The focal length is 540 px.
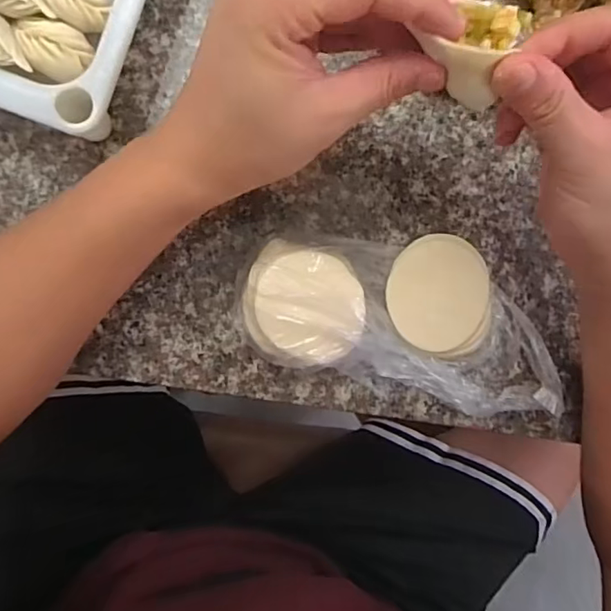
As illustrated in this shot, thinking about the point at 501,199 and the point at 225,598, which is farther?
the point at 225,598

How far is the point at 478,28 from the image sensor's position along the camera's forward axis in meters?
0.233

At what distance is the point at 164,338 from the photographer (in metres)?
0.339

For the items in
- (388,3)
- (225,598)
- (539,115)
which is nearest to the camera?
(388,3)

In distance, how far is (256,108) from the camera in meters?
0.230

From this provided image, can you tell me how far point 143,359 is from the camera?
339mm

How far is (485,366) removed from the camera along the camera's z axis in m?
0.362

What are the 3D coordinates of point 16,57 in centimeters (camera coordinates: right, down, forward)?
(-15.0, -12.9, 27.9)

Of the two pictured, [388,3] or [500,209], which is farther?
[500,209]

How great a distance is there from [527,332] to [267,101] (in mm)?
226

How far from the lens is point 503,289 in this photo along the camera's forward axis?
1.186 feet

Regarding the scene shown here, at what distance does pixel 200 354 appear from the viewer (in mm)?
343

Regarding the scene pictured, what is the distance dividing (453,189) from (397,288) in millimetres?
78

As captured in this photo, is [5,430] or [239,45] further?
[5,430]

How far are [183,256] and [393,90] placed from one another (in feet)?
0.541

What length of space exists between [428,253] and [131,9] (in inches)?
8.60

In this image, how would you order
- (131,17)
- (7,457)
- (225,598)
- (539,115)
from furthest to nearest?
(7,457), (225,598), (131,17), (539,115)

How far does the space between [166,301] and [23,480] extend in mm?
369

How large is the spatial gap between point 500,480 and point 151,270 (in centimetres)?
45.6

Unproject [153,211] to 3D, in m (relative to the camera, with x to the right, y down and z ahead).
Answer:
(-0.072, -0.044, 0.254)

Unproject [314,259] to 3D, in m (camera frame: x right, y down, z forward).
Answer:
(0.005, -0.027, 0.319)

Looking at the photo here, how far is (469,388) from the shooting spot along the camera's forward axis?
0.341 meters

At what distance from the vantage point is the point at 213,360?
1.128 ft
